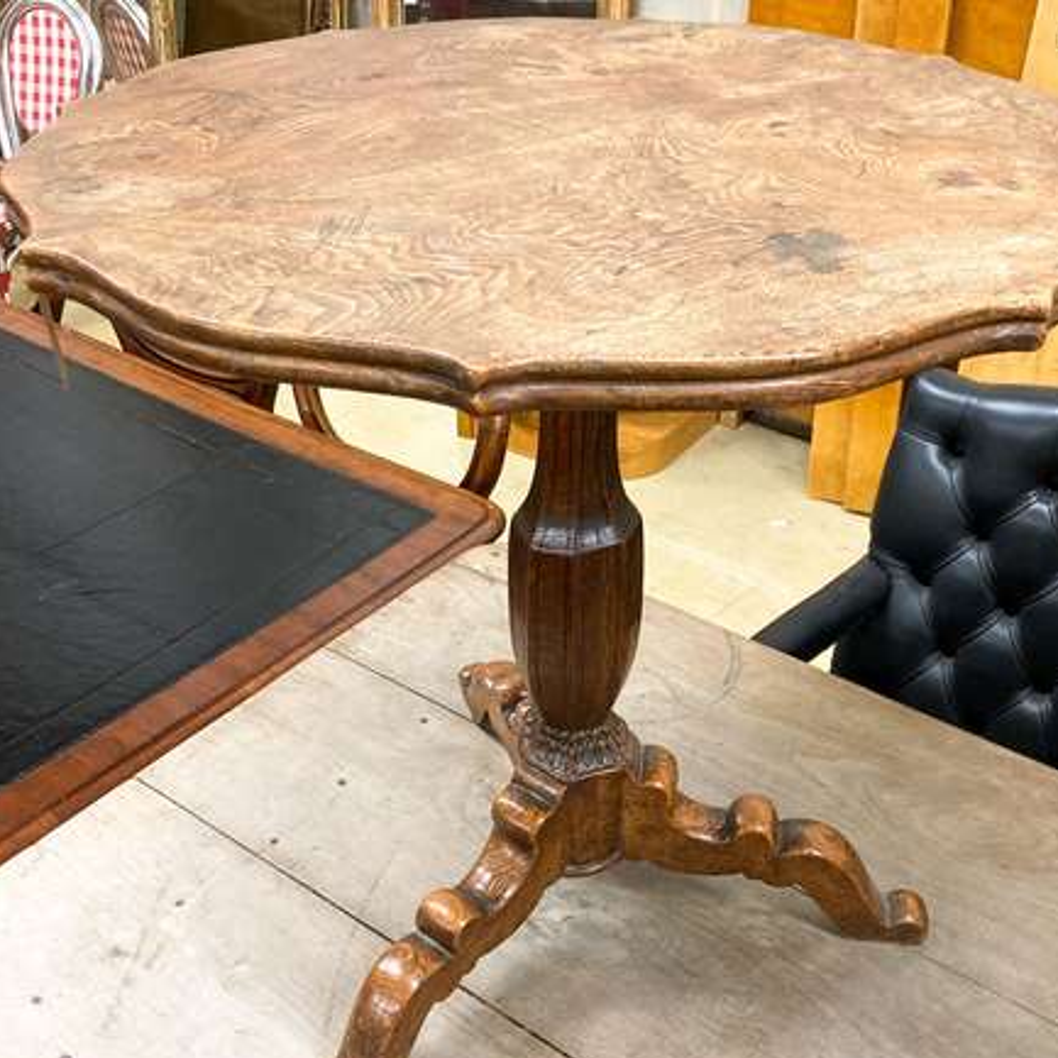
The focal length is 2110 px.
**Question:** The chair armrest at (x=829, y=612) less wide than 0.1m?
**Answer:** Yep.

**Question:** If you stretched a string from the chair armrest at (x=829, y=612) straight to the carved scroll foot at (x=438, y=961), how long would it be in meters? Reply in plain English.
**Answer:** From the chair armrest at (x=829, y=612) to the carved scroll foot at (x=438, y=961) it is 0.7m.

